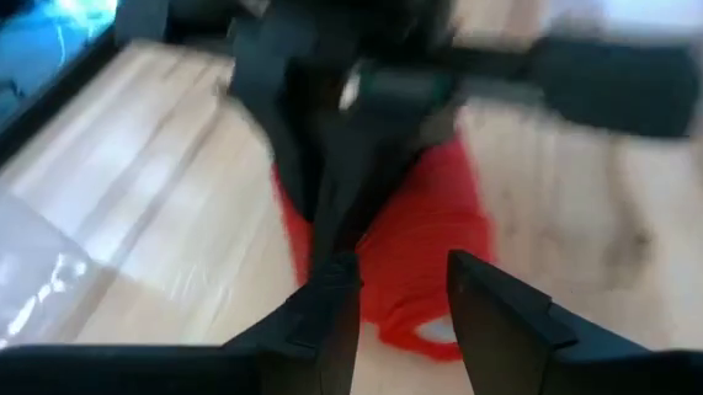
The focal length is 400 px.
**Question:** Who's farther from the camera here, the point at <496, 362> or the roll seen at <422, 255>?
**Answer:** the roll seen at <422, 255>

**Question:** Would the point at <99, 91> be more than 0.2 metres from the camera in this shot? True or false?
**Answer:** true

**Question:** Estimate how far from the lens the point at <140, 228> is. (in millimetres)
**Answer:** 244 millimetres

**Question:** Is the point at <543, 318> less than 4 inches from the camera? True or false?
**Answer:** true

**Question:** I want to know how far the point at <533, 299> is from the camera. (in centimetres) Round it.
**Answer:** 7 centimetres

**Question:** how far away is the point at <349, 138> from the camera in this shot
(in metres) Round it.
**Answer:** 0.13 metres

